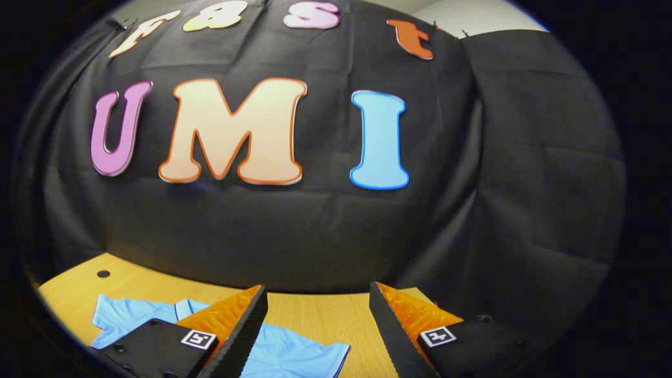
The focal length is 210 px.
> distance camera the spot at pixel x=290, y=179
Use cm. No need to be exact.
45 centimetres
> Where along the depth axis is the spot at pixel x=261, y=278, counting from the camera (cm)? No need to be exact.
46 centimetres
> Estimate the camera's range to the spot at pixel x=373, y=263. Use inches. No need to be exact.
21 inches
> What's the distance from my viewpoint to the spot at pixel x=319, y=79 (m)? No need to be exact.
0.48 metres
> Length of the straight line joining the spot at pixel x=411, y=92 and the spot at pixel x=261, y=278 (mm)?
766 millimetres
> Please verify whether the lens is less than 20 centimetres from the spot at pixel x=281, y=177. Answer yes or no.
no
